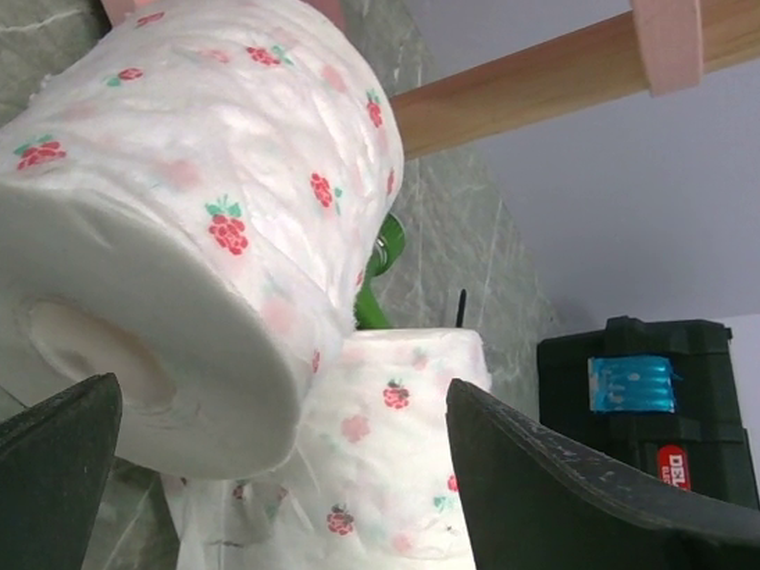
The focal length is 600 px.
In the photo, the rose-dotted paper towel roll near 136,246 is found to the left of the gripper.
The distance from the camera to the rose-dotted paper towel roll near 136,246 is 5 inches.
